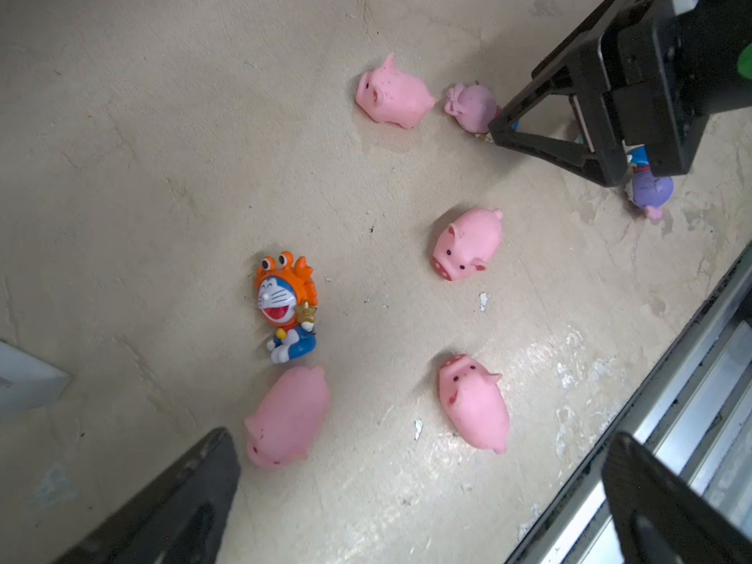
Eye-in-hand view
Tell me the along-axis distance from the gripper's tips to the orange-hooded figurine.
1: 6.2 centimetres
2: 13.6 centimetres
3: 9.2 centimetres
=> 3
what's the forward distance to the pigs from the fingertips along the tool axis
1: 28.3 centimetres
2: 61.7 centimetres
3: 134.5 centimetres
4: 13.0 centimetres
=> 4
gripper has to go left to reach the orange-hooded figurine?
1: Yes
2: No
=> 1
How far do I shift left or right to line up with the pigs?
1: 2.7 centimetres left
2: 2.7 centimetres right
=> 2
